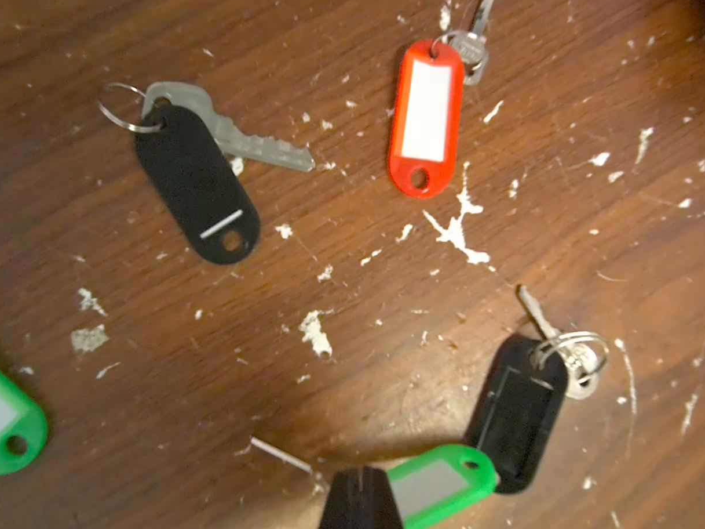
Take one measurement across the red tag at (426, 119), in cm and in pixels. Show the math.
True size ≈ 2.2 cm
Opposite edges: (394, 116), (458, 123)
Size in the image = √((458 − 394)² + (123 − 116)²) = 64 px
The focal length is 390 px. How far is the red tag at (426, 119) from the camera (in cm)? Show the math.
Depth = focal length × true size / size in the image = 390 × 2.2 / 64 = 13.4 cm
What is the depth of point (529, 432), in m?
0.131
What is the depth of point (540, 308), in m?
0.140
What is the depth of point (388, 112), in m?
0.132
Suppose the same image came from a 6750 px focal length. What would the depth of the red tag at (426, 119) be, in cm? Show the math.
Depth = focal length × true size / size in the image = 6750 × 2.2 / 64 = 232.0 cm
